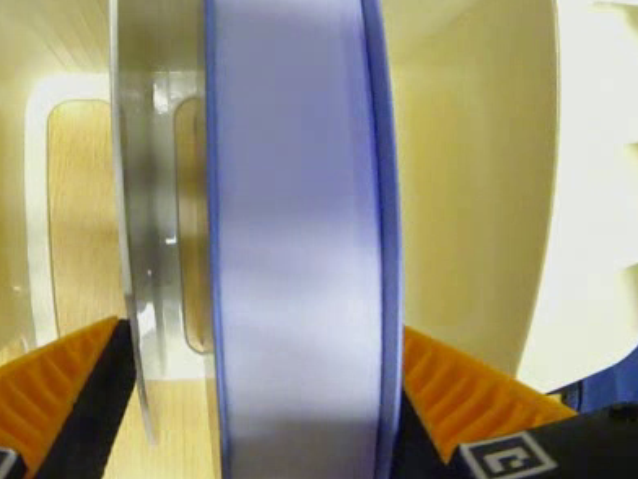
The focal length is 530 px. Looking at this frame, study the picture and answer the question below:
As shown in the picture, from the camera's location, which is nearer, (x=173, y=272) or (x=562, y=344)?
(x=562, y=344)

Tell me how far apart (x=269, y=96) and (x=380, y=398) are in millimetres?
76

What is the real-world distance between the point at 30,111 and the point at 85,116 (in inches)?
1.36

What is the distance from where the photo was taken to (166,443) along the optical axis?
1.001 feet

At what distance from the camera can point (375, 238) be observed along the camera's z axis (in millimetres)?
103

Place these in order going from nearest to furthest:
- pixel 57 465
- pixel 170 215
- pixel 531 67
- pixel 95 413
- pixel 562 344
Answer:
pixel 57 465 → pixel 95 413 → pixel 531 67 → pixel 562 344 → pixel 170 215

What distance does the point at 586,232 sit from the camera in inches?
7.63

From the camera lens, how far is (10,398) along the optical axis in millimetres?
101

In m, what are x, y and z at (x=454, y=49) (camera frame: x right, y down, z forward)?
(0.070, -0.102, 0.234)

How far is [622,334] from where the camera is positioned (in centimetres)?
23.2

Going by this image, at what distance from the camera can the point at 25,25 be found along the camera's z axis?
0.598 ft

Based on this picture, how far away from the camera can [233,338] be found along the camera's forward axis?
9.9cm

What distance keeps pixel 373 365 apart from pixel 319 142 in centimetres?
5.4

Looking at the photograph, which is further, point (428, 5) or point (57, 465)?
point (428, 5)

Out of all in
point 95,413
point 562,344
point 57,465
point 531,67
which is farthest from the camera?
point 562,344

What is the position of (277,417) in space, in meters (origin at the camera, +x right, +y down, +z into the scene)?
(-0.007, 0.044, 0.104)

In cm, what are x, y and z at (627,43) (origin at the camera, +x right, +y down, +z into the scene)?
(13.5, -8.2, 17.6)

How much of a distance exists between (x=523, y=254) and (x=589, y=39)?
100 millimetres

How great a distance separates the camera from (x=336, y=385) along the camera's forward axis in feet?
0.347

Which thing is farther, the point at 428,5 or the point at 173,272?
the point at 173,272

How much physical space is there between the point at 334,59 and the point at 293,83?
10mm

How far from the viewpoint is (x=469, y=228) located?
25.4 cm

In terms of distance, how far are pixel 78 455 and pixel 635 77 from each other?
0.237m
